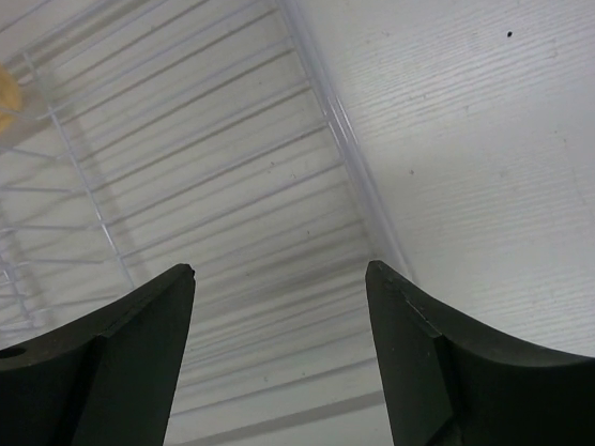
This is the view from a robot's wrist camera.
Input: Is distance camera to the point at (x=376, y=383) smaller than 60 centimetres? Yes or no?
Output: Yes
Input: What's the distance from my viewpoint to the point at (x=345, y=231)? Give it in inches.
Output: 12.4 inches
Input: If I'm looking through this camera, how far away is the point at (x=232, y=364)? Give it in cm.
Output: 35.3 centimetres
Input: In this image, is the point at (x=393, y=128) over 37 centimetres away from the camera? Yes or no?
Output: No
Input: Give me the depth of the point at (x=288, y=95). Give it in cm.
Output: 30.4 centimetres
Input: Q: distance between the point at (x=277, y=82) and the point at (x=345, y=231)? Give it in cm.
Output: 11.9 centimetres
